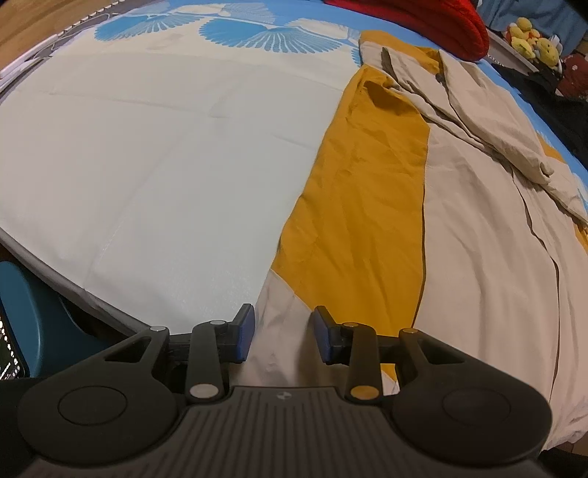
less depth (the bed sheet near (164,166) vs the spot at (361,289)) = spot at (361,289)
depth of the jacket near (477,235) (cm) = 22
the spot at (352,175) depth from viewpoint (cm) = 24
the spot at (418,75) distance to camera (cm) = 37
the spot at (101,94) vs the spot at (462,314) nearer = spot at (462,314)
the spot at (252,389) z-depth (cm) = 6
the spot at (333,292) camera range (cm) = 18
